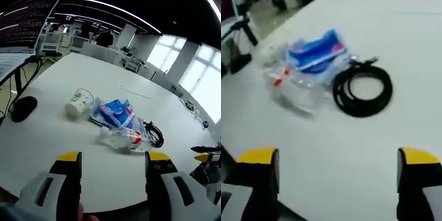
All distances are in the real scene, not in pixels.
The spot at pixel <351, 138> lies at a distance from the spot at pixel <288, 123> of about 5 inches.
The distance between the lens and the spot at pixel <351, 138> is 10 inches.
The spot at pixel <288, 123> is at a depth of 12 inches.
The 3D distance between the spot at pixel <342, 16> and the spot at pixel <267, 102> comes to 16 inches.
In the real scene, the spot at pixel <284, 115> and the spot at pixel <344, 121> are separated by 5 inches, point to point.
Between the spot at pixel <344, 121> and the spot at pixel <267, 102>, the lens is nearest to the spot at pixel <344, 121>.
In the depth comparison of the spot at pixel <284, 115> and the spot at pixel <342, 16>, the closer one is the spot at pixel <284, 115>.
